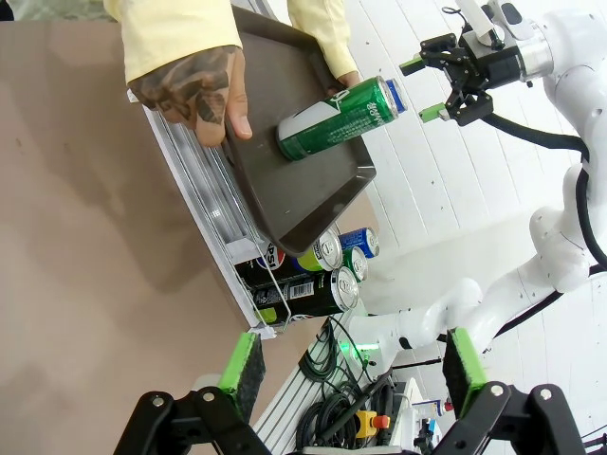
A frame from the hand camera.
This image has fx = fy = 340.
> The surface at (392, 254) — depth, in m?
Close to 2.094 m.
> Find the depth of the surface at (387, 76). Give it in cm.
About 176.0 cm.
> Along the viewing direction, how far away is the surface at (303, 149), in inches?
I'd say 15.4 in.
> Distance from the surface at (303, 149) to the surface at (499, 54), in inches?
They're about 11.4 in apart.
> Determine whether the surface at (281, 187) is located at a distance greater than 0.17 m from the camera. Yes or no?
Yes
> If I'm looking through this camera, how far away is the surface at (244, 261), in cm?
The surface at (244, 261) sits about 44.0 cm away.
